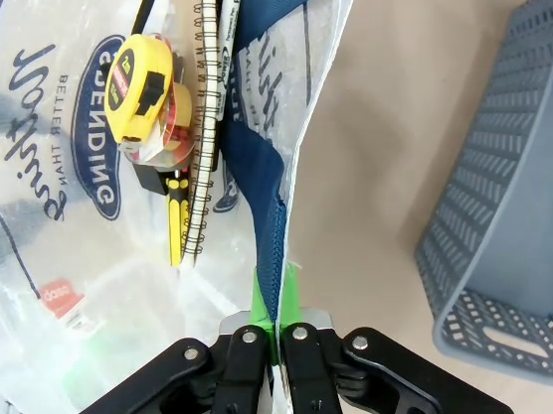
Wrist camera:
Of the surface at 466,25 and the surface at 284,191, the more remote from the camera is the surface at 466,25.
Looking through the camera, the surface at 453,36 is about 267mm away.
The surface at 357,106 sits 296mm from the camera.
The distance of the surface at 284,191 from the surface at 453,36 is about 259mm.
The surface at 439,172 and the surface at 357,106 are 92mm apart.
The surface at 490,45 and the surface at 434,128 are 99mm apart.
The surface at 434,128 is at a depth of 287mm.
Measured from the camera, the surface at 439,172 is 293mm away.
